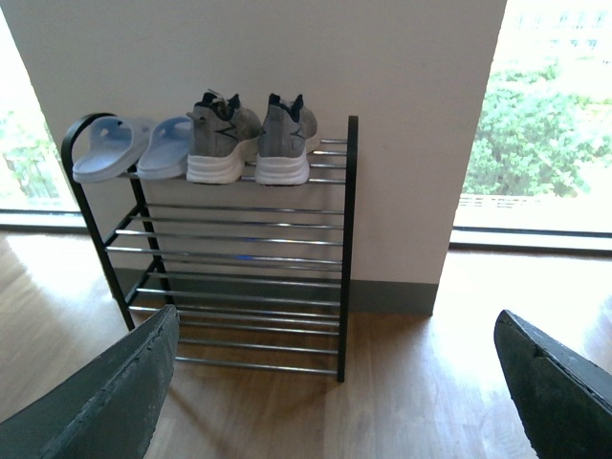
[request] How far from the camera would you say the point at (394, 388) is, in centimetres? Return JSON.
[reply] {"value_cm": 85.7}
[request] How far from the camera would you say the point at (160, 131) is, in centimetres? Return JSON.
[reply] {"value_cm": 63.1}
[request] How far from the camera would you say the point at (262, 428) is, in centimetres? Return JSON.
[reply] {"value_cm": 77.9}
[request] How far from the camera would you say the point at (576, 430) is, in centimetres? Return JSON.
[reply] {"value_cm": 7.3}
[request] How far from the camera would you say the point at (17, 296) is, in centimetres? Return JSON.
[reply] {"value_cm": 128.3}
[request] How far from the camera would you say the point at (422, 321) is, in centimetres? Return JSON.
[reply] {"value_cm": 100.9}
[request] What's the length of the vector from the point at (17, 296) to the point at (160, 131), in centimetres? Return JSON.
[reply] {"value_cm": 105.8}
